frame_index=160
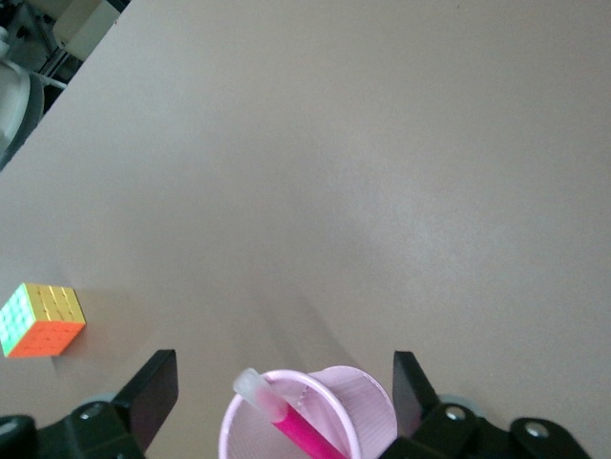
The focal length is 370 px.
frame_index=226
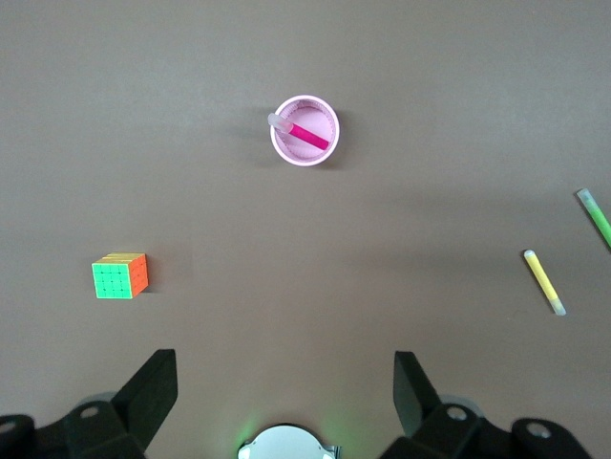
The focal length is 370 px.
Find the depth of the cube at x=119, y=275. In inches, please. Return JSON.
{"estimate_in": 22.8}
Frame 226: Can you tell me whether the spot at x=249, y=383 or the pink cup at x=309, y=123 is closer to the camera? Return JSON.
{"estimate": "pink cup at x=309, y=123"}
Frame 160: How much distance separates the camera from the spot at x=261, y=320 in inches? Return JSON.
{"estimate_in": 13.4}
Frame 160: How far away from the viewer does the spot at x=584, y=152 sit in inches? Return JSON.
{"estimate_in": 10.1}
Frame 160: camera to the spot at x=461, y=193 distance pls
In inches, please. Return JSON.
{"estimate_in": 11.3}
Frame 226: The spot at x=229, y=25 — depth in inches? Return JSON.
{"estimate_in": 21.3}
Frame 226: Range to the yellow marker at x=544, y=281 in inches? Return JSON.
{"estimate_in": 23.9}
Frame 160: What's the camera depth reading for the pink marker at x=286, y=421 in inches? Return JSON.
{"estimate_in": 8.8}
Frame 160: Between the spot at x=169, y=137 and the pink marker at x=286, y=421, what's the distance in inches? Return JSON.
{"estimate_in": 14.5}
